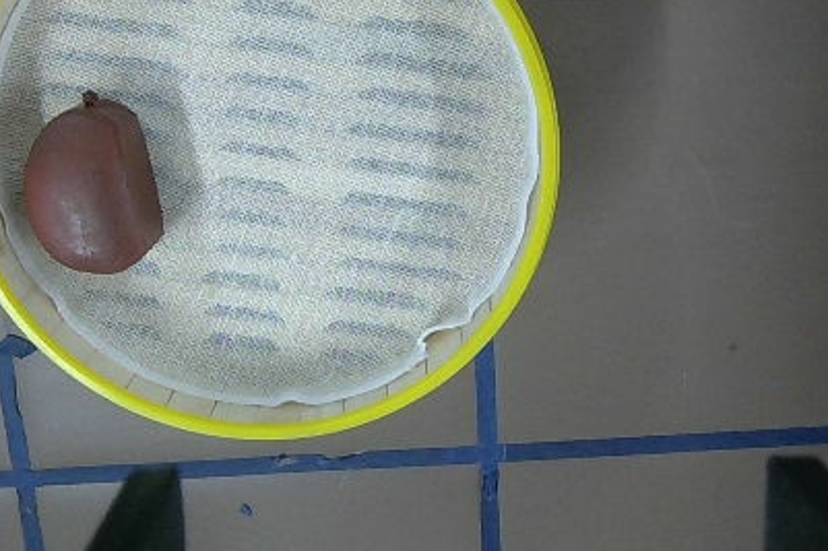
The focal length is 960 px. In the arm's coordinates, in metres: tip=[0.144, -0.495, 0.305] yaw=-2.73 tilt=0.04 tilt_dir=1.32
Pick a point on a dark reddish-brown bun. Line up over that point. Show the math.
Dark reddish-brown bun: at (93, 188)
Where the gripper would land: (440, 207)
Gap right in the picture: about -0.125 m
Gap up in the picture: about 0.015 m
Picture right, in the arm's axes = (cos(yaw), sin(yaw)) = (cos(-2.73), sin(-2.73)) = (-0.916, -0.400)
Picture up, in the arm's axes = (-sin(yaw), cos(yaw)) = (0.400, -0.916)
Move = gap right * picture right + gap up * picture up = -0.125 * (-0.916, -0.400) + 0.015 * (0.400, -0.916) = (0.121, 0.036) m
New position = tip + move = (0.144, -0.495) + (0.121, 0.036) = (0.265, -0.459) m
Distance to move = sqrt(0.121^2 + 0.036^2) = 0.126 m
Already lined up (within 0.02 m)? 0.126 >= 0.02, so no
